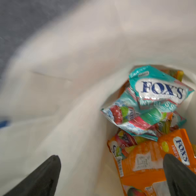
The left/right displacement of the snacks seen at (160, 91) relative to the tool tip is 8.9 cm right.
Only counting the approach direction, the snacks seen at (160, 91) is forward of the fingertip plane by 11.6 cm.
